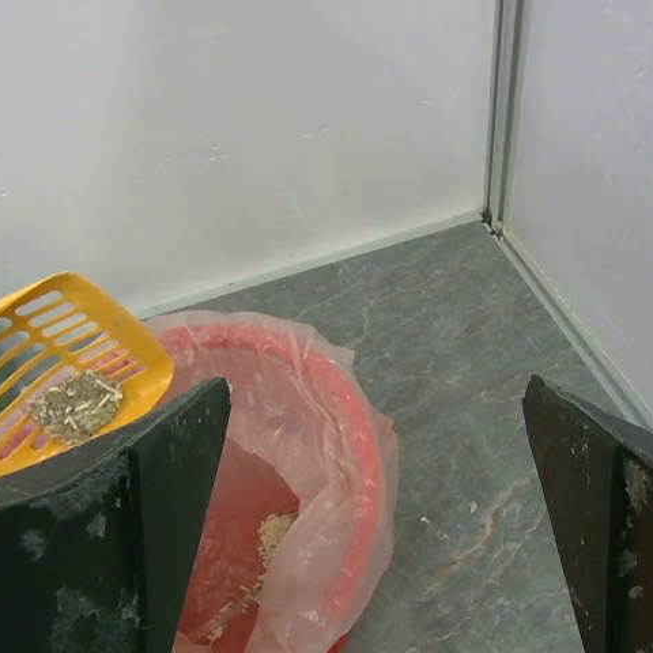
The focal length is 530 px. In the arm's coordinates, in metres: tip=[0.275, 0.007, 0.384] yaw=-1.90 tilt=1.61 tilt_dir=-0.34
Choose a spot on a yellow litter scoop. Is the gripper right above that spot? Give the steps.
Yellow litter scoop: pixel (98, 329)
Going straight down, the gripper lands at: (431, 651)
Error right in the picture ≈ -0.143 m
Error up in the picture ≈ 0.088 m
Picture right, in the arm's axes = (cos(yaw), sin(yaw)) = (cos(-1.90), sin(-1.90)) = (-0.323, -0.946)
Picture up, in the arm's axes = (-sin(yaw), cos(yaw)) = (0.946, -0.323)
Move = error right × picture right + error up × picture up = -0.143 × (-0.323, -0.946) + 0.088 × (0.946, -0.323) = (0.129, 0.107) m
New position = tip + move = (0.275, 0.007) + (0.129, 0.107) = (0.404, 0.114) m
Length of the move = √(0.129² + 0.107²) = 0.168 m
Lined up (within 0.02 m)? 0.168 ≥ 0.02, so no
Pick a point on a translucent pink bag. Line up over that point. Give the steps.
Translucent pink bag: pixel (309, 448)
Going straight down, the gripper lands at: (431, 651)
Error right in the picture ≈ -0.069 m
Error up in the picture ≈ 0.097 m
Picture right, in the arm's axes = (cos(yaw), sin(yaw)) = (cos(-1.90), sin(-1.90)) = (-0.323, -0.946)
Picture up, in the arm's axes = (-sin(yaw), cos(yaw)) = (0.946, -0.323)
Move = error right × picture right + error up × picture up = -0.069 × (-0.323, -0.946) + 0.097 × (0.946, -0.323) = (0.114, 0.034) m
New position = tip + move = (0.275, 0.007) + (0.114, 0.034) = (0.389, 0.041) m
Length of the move = √(0.114² + 0.034²) = 0.119 m
Lined up before the move (within 0.02 m)? 0.119 ≥ 0.02, so no
